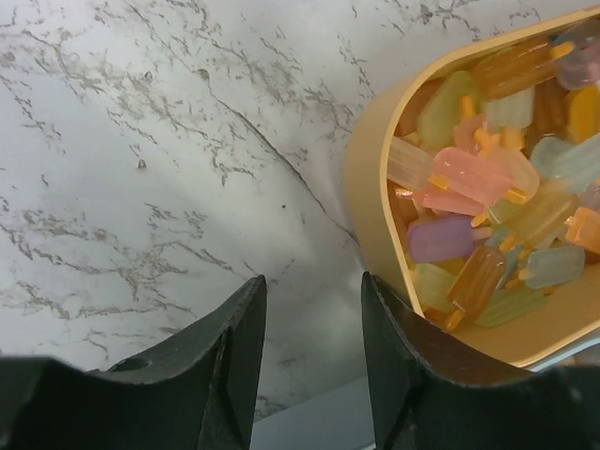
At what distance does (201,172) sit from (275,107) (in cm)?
3.5

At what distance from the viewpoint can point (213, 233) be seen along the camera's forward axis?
14.9 cm

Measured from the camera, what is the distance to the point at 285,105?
149 mm

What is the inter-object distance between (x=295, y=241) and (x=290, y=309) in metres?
0.03

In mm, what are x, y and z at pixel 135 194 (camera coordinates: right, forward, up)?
(-55, 141, 10)

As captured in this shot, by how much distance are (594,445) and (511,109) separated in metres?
0.14

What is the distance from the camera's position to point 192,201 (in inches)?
5.74

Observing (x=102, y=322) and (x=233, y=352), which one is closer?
(x=233, y=352)

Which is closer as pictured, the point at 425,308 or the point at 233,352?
the point at 233,352

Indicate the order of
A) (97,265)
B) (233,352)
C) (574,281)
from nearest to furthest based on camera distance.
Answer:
(233,352)
(97,265)
(574,281)

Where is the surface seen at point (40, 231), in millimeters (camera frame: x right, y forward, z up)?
(-84, 136, -2)

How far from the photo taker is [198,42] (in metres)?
0.14

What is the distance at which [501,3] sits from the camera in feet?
0.54

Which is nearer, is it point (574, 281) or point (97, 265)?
point (97, 265)

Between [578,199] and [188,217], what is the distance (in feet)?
0.49

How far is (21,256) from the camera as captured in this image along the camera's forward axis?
136 mm

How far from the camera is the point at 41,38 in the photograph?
131mm

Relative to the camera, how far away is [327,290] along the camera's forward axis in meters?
0.16

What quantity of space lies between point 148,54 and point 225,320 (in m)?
0.09

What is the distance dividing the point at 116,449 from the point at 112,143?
0.11 meters

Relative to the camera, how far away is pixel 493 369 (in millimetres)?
68

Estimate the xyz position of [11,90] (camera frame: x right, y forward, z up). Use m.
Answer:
(-0.088, 0.130, 0.041)

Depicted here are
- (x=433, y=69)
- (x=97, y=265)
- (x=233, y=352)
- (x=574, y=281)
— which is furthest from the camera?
(x=574, y=281)
